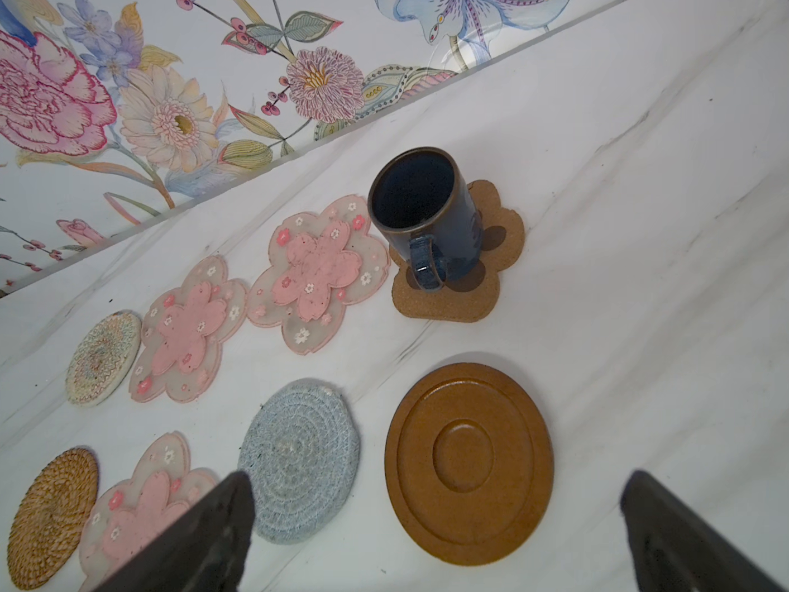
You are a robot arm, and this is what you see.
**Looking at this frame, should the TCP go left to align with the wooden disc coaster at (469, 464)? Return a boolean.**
false

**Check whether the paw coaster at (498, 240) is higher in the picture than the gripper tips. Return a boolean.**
true

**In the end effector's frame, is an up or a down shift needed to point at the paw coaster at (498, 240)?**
down

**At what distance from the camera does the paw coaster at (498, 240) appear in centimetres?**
around 29.6 cm

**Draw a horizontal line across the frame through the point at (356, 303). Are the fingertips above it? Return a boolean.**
false

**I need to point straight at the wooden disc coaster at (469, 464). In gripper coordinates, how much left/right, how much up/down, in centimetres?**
2.5 cm right; 11.7 cm down

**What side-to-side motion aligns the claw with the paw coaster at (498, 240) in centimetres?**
5.5 cm right

